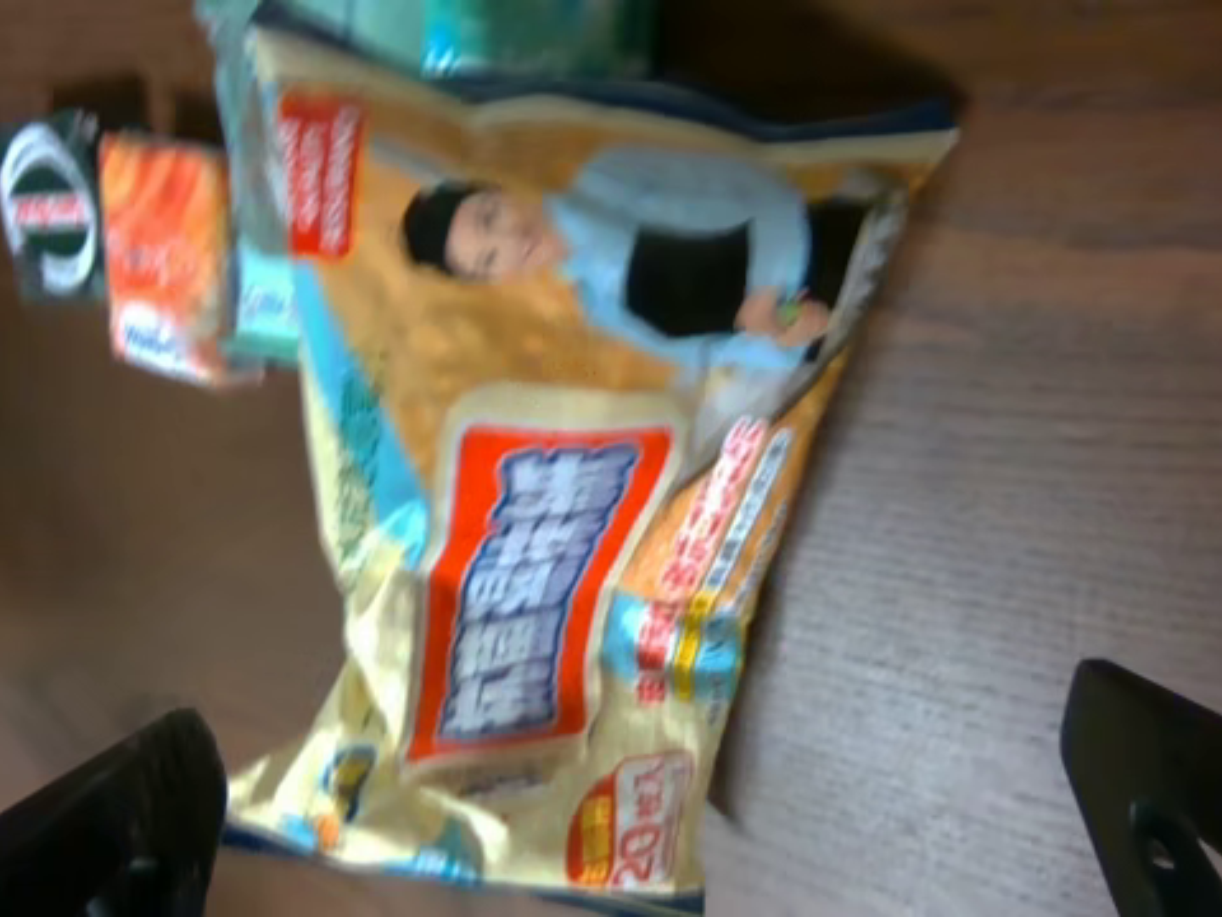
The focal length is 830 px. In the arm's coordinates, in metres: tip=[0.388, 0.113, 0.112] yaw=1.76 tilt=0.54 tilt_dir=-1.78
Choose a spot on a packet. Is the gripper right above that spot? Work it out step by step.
Packet: at (586, 253)
Going straight down, the gripper lands at: (863, 498)
Gap right in the picture ≈ -0.035 m
Gap up in the picture ≈ 0.057 m
Picture right, in the arm's axes = (cos(yaw), sin(yaw)) = (cos(1.76), sin(1.76)) = (-0.188, 0.982)
Picture up, in the arm's axes = (-sin(yaw), cos(yaw)) = (-0.982, -0.188)
Move = gap right × picture right + gap up × picture up = -0.035 × (-0.188, 0.982) + 0.057 × (-0.982, -0.188) = (-0.049, -0.045) m
Target = tip + move = (0.388, 0.113) + (-0.049, -0.045) = (0.339, 0.068) m
Distance to move = √((-0.049)² + (-0.045)²) = 0.067 m
Lined up (within 0.02 m)? 0.067 ≥ 0.02, so no
